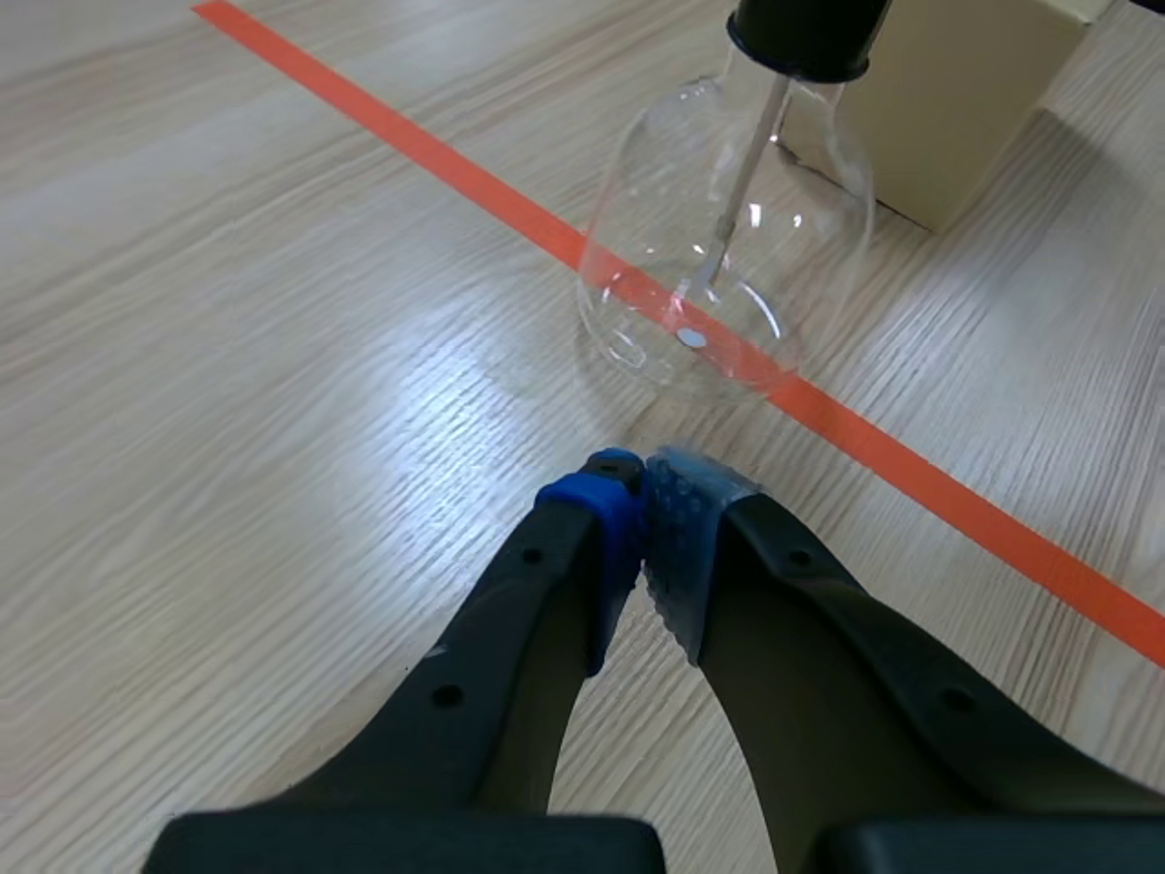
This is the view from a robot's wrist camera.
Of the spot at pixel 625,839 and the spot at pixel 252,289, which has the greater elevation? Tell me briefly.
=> It's the spot at pixel 625,839.
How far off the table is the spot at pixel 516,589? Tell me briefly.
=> It's 12.7 cm up.
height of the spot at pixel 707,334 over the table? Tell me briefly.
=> Its height is 3.8 cm.
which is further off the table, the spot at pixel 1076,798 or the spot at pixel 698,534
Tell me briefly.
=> It's the spot at pixel 1076,798.
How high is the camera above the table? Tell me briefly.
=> The camera is at 20.8 cm.
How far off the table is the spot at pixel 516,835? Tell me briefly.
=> Its height is 15.8 cm.
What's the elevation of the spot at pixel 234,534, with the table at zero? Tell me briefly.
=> Its height is 0.0 cm.
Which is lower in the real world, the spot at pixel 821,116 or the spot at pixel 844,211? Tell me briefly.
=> The spot at pixel 844,211 is lower.
